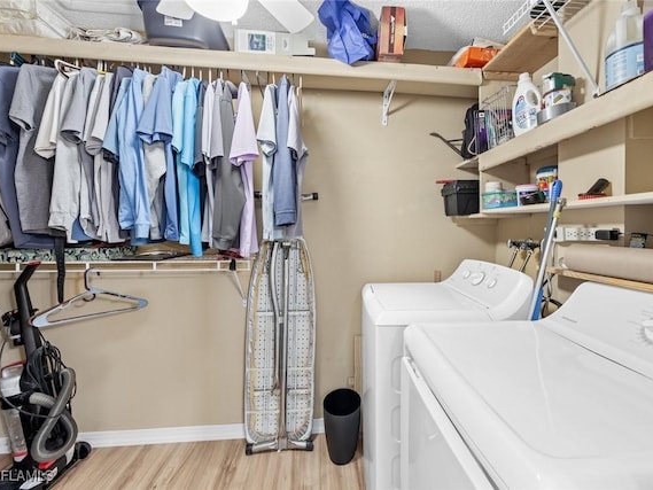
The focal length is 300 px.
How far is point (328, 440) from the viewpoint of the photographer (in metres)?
1.68

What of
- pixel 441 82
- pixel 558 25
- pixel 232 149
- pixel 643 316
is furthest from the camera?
pixel 441 82

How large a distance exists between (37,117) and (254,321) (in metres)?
1.44

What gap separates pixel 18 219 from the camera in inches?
58.8

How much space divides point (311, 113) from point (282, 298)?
3.89ft

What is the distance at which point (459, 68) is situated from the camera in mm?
1713

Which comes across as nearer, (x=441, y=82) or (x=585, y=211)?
(x=585, y=211)

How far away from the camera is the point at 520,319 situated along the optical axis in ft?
3.83

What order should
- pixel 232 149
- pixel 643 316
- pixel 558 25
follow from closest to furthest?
pixel 643 316
pixel 558 25
pixel 232 149

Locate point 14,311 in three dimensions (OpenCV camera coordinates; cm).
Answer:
(-172, 37, 176)

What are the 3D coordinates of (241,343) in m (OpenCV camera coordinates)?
(-0.53, 0.63, 1.95)

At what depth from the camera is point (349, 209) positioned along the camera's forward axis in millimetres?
1969

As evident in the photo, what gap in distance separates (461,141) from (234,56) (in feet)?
4.75

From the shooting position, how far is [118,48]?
156 centimetres

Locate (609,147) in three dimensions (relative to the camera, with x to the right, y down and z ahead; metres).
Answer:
(1.01, -0.35, 1.02)

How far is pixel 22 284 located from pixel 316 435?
6.02 feet

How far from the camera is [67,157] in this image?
143 centimetres

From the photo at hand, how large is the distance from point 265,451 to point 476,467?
5.46ft

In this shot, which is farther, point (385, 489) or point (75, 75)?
point (75, 75)

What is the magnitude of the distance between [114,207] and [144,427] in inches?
54.5

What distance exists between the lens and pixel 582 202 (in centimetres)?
100

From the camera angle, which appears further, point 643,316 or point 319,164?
point 319,164

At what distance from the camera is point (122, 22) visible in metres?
1.80
